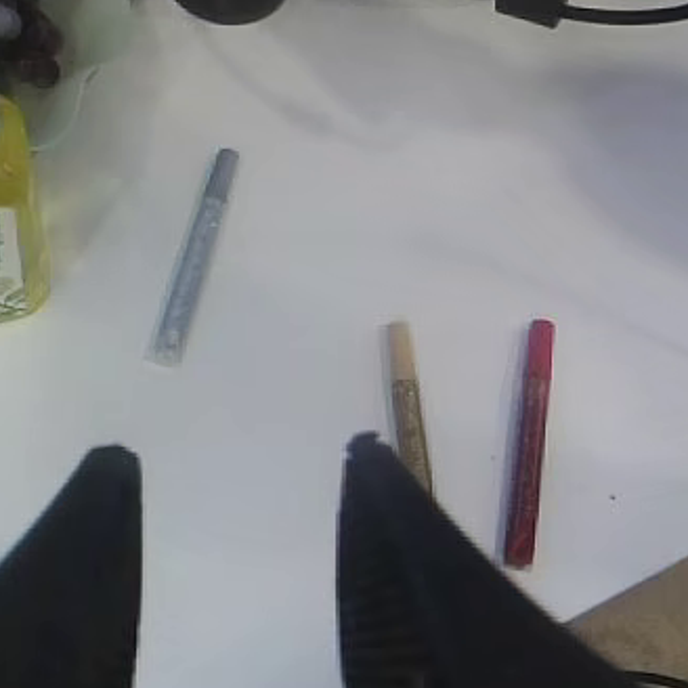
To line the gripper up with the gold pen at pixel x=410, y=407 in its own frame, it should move 0.089 meters right and 0.190 meters down.
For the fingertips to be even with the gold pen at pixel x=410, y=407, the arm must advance 0.353 meters.
